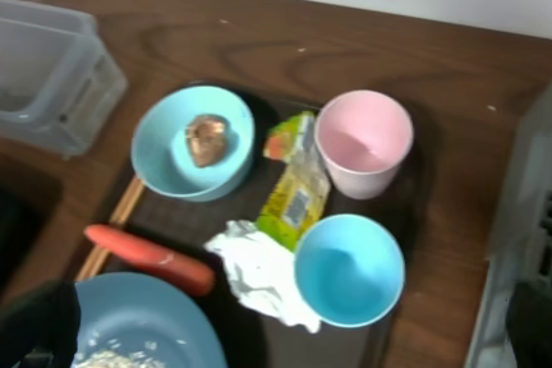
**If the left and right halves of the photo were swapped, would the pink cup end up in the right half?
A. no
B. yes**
A.

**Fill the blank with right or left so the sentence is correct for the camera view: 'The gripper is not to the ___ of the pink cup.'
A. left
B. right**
B.

